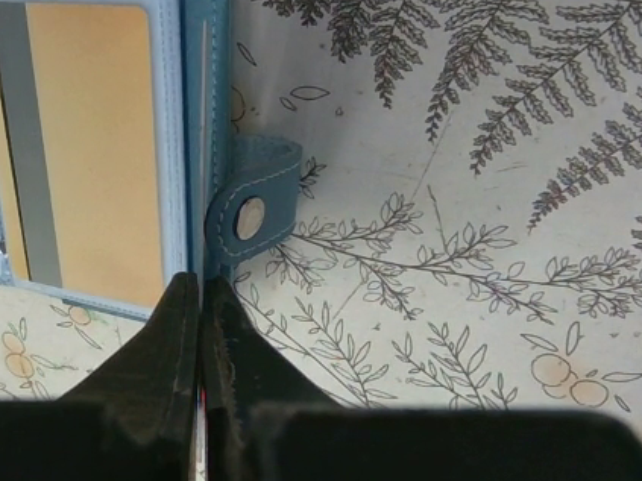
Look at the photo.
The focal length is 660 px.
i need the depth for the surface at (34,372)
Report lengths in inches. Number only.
9.0
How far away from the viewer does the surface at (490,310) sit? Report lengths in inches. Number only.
6.8
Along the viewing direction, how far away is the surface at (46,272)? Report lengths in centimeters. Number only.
19.1
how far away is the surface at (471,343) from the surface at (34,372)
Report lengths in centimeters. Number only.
15.2
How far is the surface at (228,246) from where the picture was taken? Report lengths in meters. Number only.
0.149
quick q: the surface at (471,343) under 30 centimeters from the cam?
yes
